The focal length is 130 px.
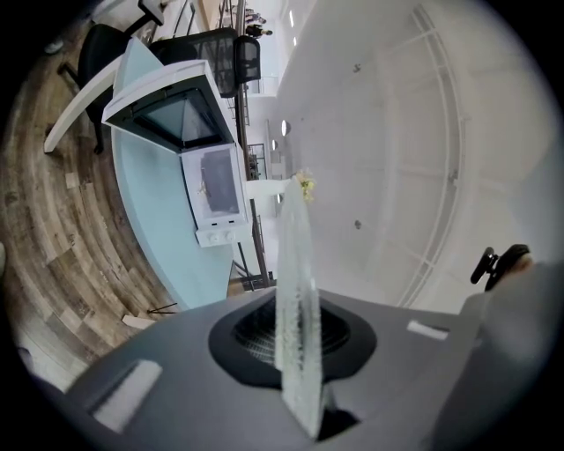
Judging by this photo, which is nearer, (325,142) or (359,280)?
(359,280)

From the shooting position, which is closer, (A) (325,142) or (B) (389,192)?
(B) (389,192)

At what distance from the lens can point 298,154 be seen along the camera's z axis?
498.9cm

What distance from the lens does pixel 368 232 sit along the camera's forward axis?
2.937m

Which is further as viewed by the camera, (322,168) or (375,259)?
(322,168)

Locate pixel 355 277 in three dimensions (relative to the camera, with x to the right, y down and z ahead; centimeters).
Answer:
(182.1, 141.6, 304.5)

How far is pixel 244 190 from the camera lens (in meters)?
0.556

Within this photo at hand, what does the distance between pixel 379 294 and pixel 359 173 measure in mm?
2977

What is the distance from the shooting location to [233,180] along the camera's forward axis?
1.686 feet

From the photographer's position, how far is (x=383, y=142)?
2046 mm

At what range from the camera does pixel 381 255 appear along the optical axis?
260.6 cm

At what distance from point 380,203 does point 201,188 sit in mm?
3161

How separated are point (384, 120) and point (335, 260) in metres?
3.662

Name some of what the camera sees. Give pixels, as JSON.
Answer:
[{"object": "plate", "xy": [298, 299]}]

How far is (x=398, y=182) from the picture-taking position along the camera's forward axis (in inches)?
78.36

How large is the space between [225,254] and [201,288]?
444mm

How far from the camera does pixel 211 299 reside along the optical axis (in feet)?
1.841

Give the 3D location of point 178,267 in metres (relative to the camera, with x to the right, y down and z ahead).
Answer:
(-0.360, 0.150, 0.368)
